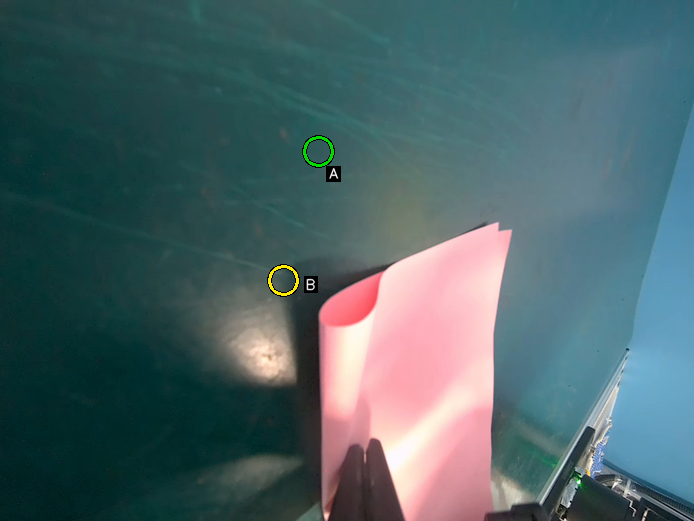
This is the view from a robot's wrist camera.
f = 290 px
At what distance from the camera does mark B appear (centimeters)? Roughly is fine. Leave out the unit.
7

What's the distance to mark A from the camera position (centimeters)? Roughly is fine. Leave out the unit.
7

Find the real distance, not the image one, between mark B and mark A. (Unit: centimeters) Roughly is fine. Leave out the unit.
3

